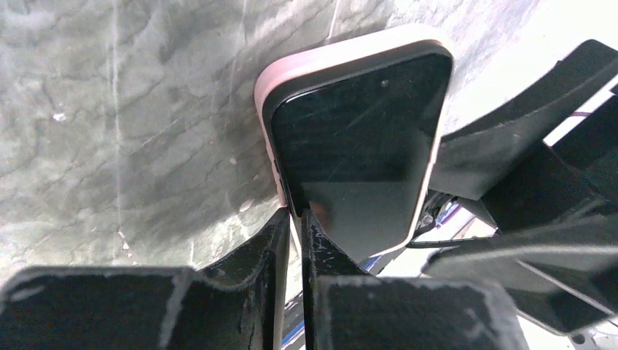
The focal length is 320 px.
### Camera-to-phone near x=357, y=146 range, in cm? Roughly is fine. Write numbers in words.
Thirteen centimetres.

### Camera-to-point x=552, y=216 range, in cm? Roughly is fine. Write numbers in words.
Sixteen centimetres.

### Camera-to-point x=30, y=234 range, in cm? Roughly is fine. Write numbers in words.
Nine centimetres.

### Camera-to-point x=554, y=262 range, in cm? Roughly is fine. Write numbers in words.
Thirteen centimetres.

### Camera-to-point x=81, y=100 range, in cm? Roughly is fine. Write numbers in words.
Eight centimetres.

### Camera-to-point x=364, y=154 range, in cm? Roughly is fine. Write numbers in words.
Fourteen centimetres.

